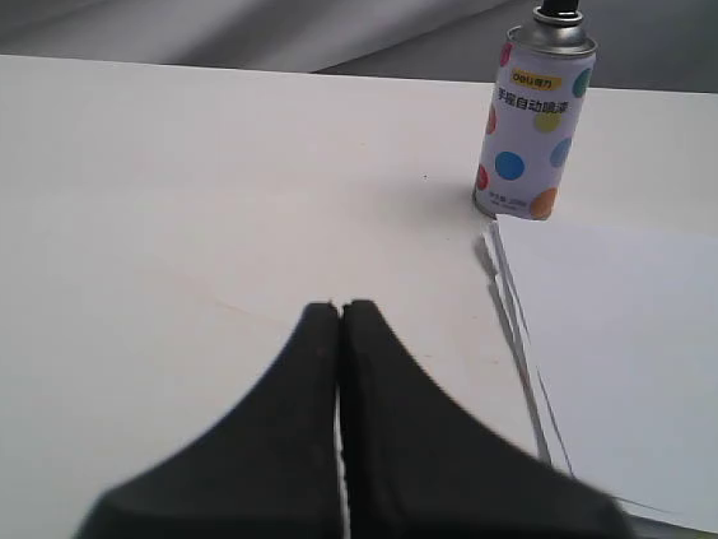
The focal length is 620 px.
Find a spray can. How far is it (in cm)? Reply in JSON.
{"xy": [535, 124], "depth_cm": 41.7}
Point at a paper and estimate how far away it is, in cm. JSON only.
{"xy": [643, 361], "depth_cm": 35.2}
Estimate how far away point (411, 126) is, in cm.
59.1
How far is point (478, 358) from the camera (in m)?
0.349
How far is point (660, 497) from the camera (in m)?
0.281
